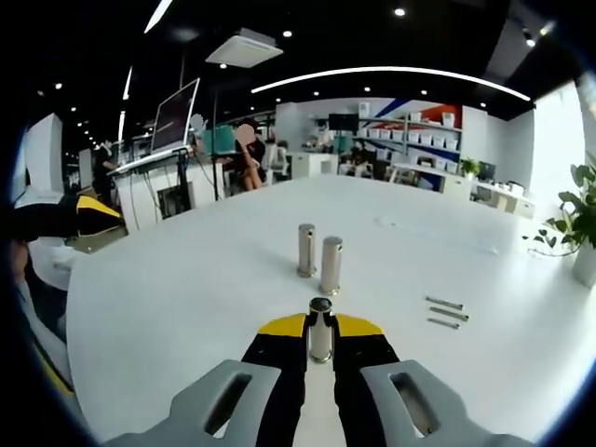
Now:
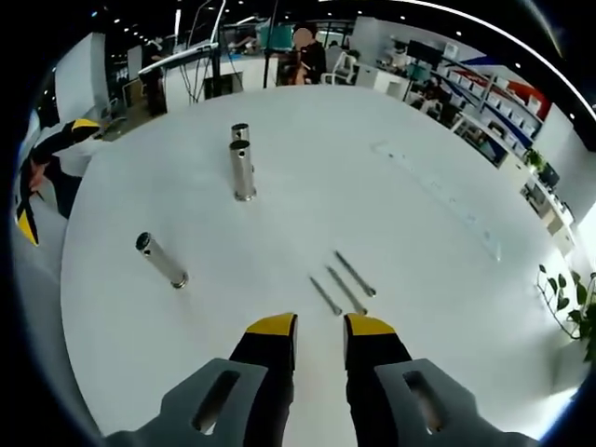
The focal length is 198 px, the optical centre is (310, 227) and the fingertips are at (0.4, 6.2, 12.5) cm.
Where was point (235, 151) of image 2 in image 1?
[331, 246]
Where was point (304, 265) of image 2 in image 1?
[419, 314]
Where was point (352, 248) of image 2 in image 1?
[432, 291]
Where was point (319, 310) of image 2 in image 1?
[446, 336]
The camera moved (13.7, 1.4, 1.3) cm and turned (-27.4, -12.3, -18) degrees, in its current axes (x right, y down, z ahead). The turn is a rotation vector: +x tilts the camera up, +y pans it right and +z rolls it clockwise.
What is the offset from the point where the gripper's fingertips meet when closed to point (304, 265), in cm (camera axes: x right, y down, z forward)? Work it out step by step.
Match in image 1: (419, 314)
Lens distortion: too large to triangulate
Estimated depth ≈ 16.4 cm
Right of the camera = (x − centre x) × depth / focal length = (304 − 310) × 16.4 / 198 = -0.5 cm
Down from the camera = (y − centre y) × depth / focal length = (265 − 227) × 16.4 / 198 = 3.1 cm
Offset = (right, down, depth) − fingertips = (-0.5, 3.1, 16.4) − (0.4, 6.2, 12.5) = (-0.9, -3.1, 3.9) cm
Between the fingers? no
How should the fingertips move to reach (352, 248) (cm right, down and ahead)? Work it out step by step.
Match in image 1: (432, 291)
Lens distortion: too large to triangulate
Estimated depth ≈ 18.1 cm
Right of the camera = (x − centre x) × depth / focal length = (352 − 310) × 18.1 / 198 = 3.8 cm
Down from the camera = (y − centre y) × depth / focal length = (248 − 227) × 18.1 / 198 = 1.9 cm
Offset = (right, down, depth) − fingertips = (3.8, 1.9, 18.1) − (0.4, 6.2, 12.5) = (3.4, -4.3, 5.6) cm
Between the fingers? no
